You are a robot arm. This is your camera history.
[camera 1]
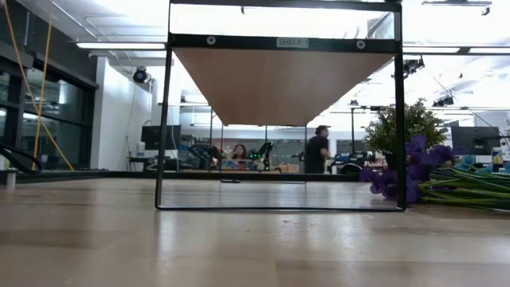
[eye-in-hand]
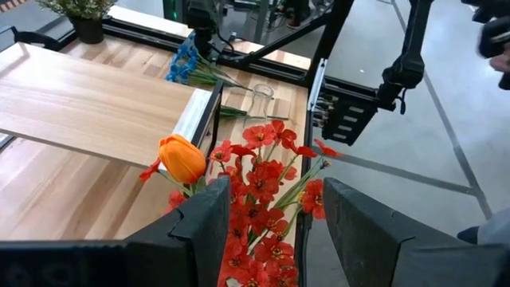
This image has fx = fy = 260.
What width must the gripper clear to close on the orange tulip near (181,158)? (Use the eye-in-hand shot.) Around 1.2 inches.
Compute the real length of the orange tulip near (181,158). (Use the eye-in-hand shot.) Around 1.8 inches.
